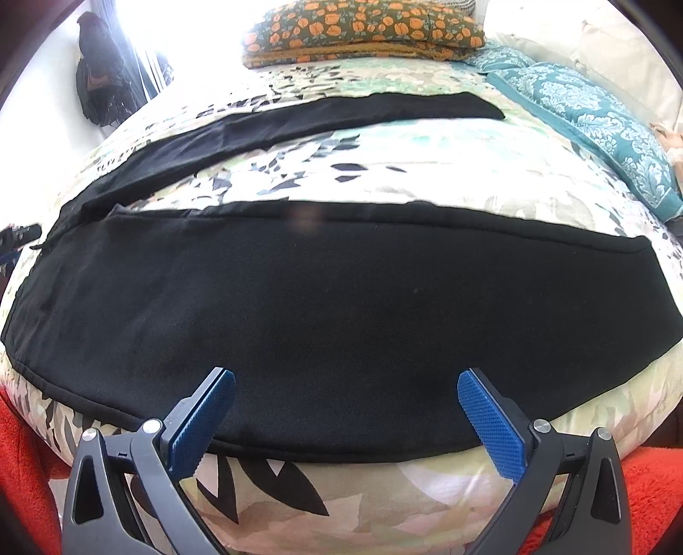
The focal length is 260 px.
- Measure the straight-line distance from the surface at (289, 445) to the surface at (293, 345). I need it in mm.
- Approx. 52 millimeters
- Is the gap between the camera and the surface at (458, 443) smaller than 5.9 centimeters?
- No
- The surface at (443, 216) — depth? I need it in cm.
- Approx. 17.6 centimeters
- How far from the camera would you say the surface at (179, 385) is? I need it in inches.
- Approx. 4.7 inches
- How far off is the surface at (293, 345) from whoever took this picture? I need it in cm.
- Approx. 13.4 centimeters
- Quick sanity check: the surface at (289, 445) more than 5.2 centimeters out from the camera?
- Yes
